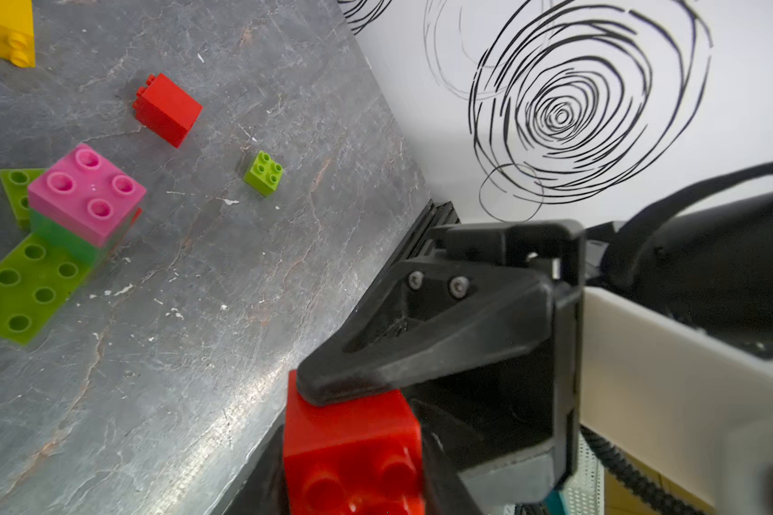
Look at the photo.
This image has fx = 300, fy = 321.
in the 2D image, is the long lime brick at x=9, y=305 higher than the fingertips yes
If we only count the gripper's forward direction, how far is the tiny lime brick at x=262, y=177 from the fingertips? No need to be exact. 27 centimetres
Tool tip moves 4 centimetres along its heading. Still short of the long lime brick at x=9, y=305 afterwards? yes
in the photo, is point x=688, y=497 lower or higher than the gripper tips lower
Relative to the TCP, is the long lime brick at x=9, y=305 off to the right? no
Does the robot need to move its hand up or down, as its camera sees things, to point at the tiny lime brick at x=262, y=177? up
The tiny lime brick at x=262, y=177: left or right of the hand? left
